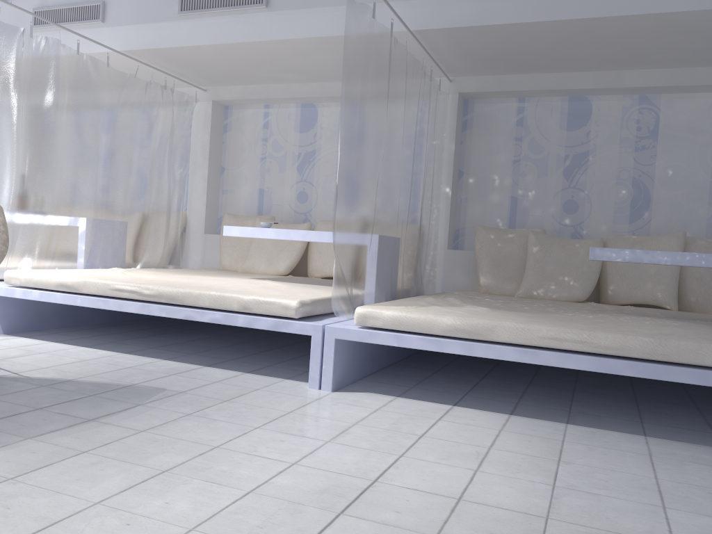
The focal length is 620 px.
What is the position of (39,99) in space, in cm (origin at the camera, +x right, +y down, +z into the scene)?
(-200, -106, 389)

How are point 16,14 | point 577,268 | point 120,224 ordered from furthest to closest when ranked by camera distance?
1. point 16,14
2. point 120,224
3. point 577,268

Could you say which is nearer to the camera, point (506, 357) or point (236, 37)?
point (506, 357)

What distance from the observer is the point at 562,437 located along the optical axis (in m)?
2.34

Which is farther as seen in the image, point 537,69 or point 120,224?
point 120,224

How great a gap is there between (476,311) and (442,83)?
2453mm

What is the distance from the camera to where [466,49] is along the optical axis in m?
4.01

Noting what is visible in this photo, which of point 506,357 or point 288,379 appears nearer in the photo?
point 506,357

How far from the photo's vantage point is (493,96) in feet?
15.4

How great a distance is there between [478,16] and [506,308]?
171 cm

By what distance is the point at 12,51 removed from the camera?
368 centimetres

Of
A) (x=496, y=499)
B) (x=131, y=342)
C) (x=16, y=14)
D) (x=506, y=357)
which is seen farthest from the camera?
(x=16, y=14)

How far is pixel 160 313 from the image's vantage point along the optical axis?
3.16 meters

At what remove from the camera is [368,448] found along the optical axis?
2.05 m

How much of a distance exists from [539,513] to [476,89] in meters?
3.59

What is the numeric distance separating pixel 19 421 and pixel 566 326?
6.77ft

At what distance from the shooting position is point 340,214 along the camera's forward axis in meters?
2.94

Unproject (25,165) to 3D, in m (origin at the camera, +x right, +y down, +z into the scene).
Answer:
(-2.07, -0.63, 3.86)

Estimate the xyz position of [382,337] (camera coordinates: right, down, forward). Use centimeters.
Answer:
(12, 31, 272)

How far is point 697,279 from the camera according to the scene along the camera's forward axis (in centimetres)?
391

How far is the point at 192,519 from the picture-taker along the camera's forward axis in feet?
4.74

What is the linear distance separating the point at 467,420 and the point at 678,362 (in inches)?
32.3

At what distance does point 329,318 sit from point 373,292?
0.41 metres
